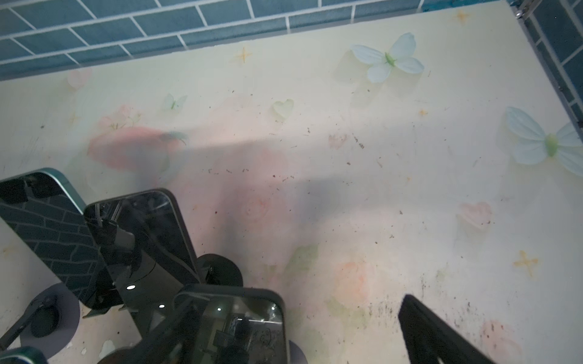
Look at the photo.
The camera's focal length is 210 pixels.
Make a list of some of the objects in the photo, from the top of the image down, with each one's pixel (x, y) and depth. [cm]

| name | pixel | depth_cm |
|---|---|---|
| black smartphone | [142, 239] | 16.6 |
| round black phone stand | [216, 269] | 26.8 |

